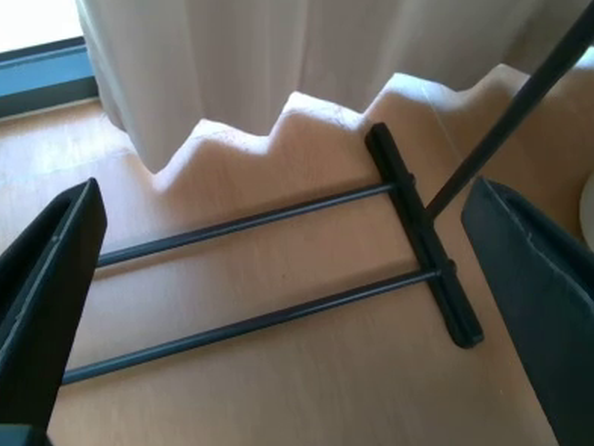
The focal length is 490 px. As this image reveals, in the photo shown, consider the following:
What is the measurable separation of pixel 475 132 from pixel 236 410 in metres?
0.67

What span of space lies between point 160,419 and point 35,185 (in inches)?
17.70

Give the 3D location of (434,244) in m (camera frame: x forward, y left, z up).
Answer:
(0.831, -0.220, -0.033)

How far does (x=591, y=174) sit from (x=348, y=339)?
51.5 centimetres

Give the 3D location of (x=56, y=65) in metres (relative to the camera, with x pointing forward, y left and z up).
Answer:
(0.858, 0.435, 0.285)

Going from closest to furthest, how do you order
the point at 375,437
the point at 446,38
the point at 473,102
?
the point at 375,437 < the point at 446,38 < the point at 473,102

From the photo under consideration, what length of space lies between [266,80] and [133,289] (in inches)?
15.29

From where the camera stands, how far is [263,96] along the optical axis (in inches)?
30.63

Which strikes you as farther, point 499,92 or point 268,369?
point 499,92

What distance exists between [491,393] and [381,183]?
372 millimetres

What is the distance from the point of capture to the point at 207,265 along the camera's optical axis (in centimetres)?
80.7

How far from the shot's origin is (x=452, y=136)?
0.97 metres

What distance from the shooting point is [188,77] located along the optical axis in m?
0.73

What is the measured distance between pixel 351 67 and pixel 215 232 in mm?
352

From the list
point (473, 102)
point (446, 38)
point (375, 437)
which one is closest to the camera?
point (375, 437)

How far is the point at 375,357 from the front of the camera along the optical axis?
2.553ft

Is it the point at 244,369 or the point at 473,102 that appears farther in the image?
the point at 473,102

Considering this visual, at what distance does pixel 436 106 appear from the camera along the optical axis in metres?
0.99

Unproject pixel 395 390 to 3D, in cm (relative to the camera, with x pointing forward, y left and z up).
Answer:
(76.1, -14.4, -25.0)

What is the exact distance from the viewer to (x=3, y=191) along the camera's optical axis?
31.94 inches

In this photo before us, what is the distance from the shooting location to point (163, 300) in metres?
0.77

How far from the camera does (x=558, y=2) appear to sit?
0.86m
